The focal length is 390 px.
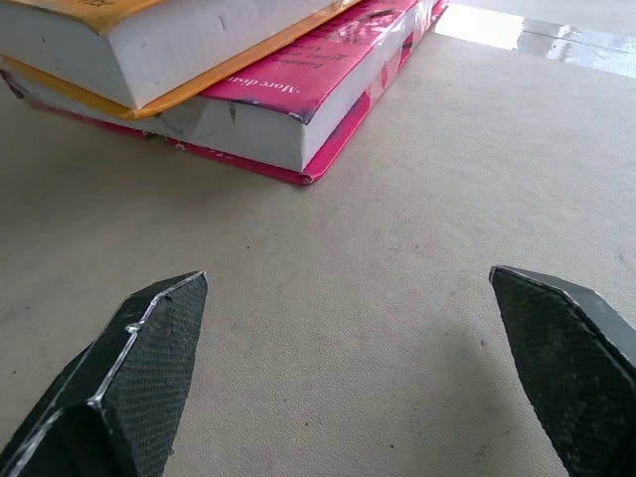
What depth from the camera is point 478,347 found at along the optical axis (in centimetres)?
10.6

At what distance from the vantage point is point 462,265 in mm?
126

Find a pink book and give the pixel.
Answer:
(328, 95)

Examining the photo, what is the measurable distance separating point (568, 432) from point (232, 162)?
0.143 meters

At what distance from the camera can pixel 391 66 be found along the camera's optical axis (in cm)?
20.2

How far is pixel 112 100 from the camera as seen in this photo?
135 millimetres

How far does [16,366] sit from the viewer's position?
0.104 metres

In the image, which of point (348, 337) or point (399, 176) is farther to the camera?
point (399, 176)

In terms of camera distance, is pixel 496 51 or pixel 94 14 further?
pixel 496 51

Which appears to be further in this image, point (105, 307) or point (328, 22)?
point (328, 22)

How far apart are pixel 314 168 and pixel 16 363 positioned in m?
0.115

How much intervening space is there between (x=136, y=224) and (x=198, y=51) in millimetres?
66

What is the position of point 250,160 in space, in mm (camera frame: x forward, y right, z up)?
(164, -26, 33)

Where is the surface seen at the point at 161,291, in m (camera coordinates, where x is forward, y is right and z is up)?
(0.079, -0.030, -0.011)

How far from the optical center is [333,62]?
0.526ft

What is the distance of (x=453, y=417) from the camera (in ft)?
0.307

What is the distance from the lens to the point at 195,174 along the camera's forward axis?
0.532 ft

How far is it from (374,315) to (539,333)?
0.150 ft
